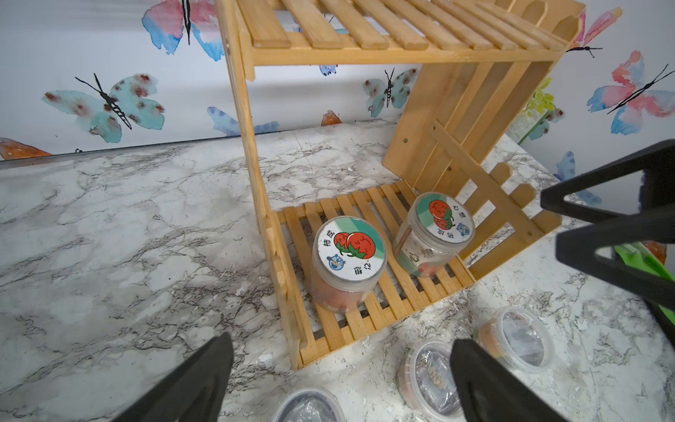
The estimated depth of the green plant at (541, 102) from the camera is 65.5 centimetres.
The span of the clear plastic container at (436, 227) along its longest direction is 11.3 centimetres.
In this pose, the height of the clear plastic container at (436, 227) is 10.9 centimetres.
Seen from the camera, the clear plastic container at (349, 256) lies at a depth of 25.2 centimetres.
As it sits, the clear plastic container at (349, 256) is 10.8 centimetres tall.
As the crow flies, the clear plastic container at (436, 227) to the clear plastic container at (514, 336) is 15.0 centimetres.
